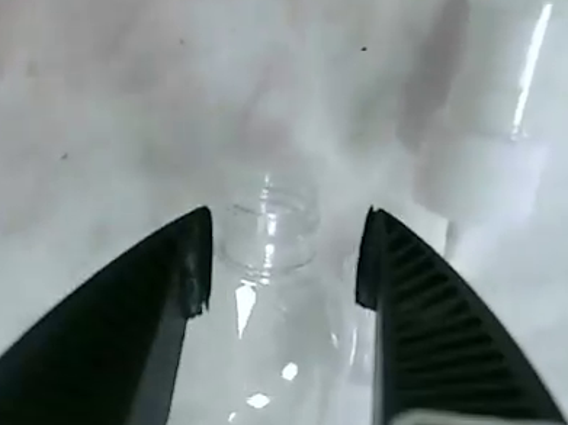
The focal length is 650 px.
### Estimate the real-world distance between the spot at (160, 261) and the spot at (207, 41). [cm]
About 4.3cm

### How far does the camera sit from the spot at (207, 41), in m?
About 0.124m

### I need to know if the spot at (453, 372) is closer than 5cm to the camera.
No

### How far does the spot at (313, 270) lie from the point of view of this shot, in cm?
About 14.7cm

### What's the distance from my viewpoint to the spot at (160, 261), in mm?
About 118mm

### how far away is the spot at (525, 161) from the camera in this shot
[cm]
About 13.4cm

